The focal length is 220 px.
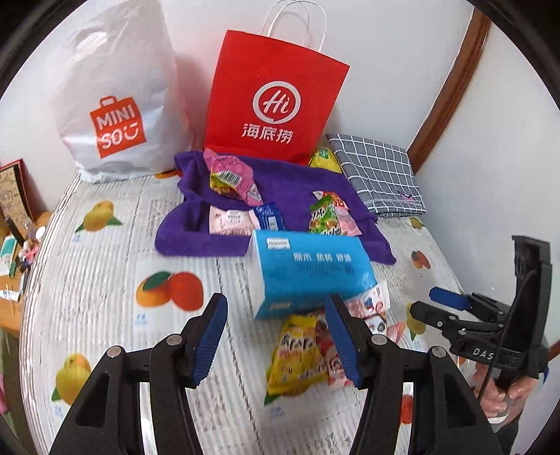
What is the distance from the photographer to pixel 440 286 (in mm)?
383

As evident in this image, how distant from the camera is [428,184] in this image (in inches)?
24.36

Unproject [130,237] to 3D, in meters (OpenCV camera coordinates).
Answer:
(-0.201, -0.007, 0.248)

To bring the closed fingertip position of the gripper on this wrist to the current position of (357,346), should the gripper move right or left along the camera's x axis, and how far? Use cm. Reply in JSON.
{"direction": "right", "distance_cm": 3.1}

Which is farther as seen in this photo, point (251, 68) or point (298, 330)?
point (251, 68)

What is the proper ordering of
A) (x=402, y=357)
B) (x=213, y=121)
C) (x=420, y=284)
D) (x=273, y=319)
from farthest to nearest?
(x=420, y=284)
(x=213, y=121)
(x=273, y=319)
(x=402, y=357)

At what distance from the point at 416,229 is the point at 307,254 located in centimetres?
44.1

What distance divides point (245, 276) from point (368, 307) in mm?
157

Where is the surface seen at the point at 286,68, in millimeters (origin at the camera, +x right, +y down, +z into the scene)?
(17, -285, 267)

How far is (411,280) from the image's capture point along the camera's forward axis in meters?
0.360

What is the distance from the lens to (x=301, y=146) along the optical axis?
40.5 centimetres

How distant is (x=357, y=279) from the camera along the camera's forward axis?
24.3cm

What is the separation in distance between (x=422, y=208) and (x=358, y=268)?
1.582ft

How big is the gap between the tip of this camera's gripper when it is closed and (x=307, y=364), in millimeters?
100

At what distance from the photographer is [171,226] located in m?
0.241

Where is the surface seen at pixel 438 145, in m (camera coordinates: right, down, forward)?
(0.573, -0.347, 0.544)

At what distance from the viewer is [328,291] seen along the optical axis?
0.224 metres

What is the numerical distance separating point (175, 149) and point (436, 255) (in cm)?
65.0

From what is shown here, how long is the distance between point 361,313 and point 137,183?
403mm

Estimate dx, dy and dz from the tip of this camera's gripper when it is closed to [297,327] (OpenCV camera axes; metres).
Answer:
(0.021, 0.047, 0.068)

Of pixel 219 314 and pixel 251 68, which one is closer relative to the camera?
pixel 219 314

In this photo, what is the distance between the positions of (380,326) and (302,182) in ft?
1.053

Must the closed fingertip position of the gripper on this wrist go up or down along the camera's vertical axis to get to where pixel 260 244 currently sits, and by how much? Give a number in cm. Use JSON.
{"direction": "up", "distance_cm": 3.3}

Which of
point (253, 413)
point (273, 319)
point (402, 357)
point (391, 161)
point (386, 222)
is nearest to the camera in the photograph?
point (402, 357)

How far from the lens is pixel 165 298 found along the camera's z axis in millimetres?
217

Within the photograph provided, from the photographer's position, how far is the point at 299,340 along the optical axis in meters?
0.187

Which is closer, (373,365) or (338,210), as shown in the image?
(373,365)
